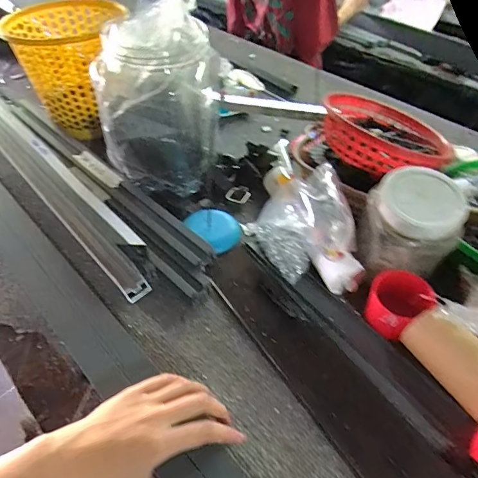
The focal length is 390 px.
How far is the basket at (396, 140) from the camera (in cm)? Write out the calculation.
Endpoints: (323, 101), (454, 159)
Physical size ≈ 20.3 cm
Apparent size = √((454 − 323)² + (159 − 101)²) = 143 px
Distance from the camera = focal length × physical size / apparent size = 390 × 20.3 / 143 = 55.4 cm
